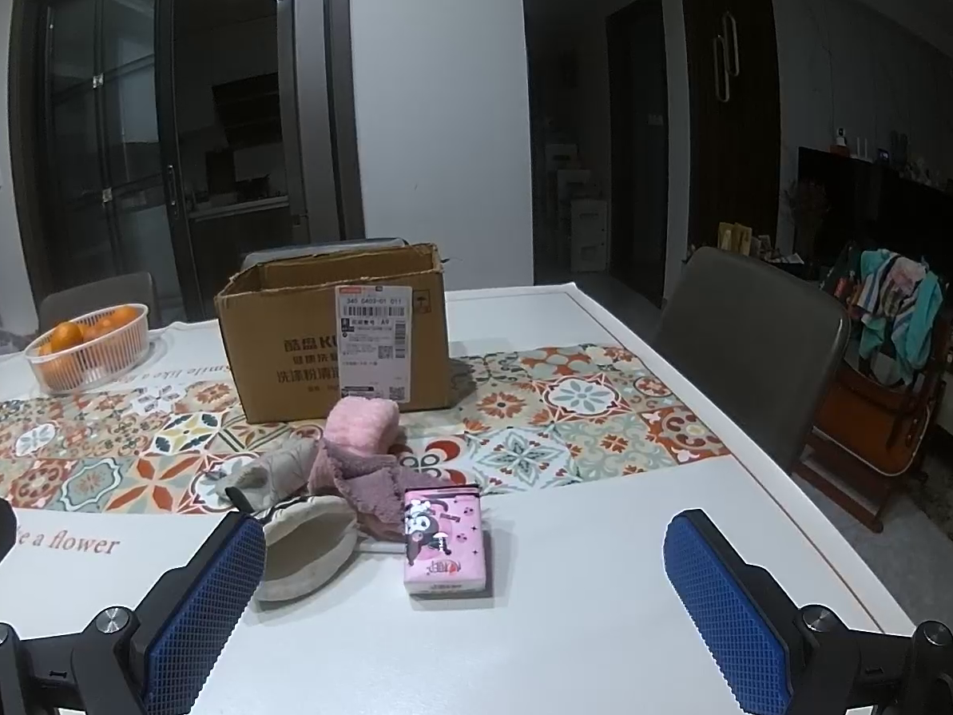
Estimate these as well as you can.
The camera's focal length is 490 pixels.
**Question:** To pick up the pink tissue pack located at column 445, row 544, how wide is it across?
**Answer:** 0.050 meters.

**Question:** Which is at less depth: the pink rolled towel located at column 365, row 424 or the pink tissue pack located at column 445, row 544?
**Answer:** The pink tissue pack.

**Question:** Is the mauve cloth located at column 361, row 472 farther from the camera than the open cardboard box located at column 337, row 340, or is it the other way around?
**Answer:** The open cardboard box.

